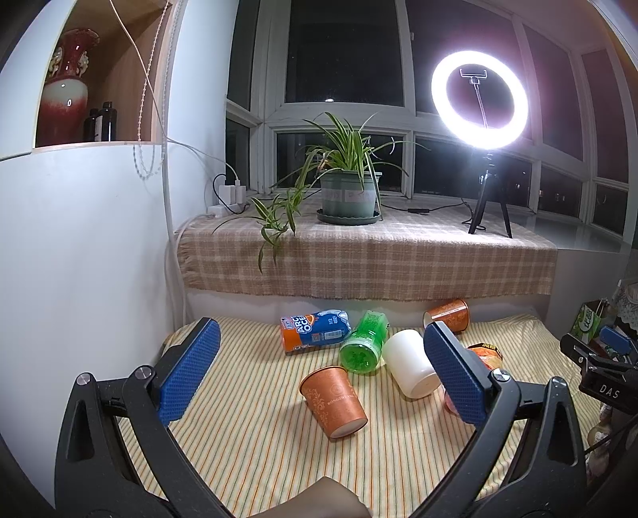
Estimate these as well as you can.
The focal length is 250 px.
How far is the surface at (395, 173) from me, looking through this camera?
1156 mm
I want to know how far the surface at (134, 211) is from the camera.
359 mm
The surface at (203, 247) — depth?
475 mm
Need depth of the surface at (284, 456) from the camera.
224 mm
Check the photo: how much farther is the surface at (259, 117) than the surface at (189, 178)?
502 mm
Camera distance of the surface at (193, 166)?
537 mm
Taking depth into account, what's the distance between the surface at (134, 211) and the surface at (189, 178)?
199 mm
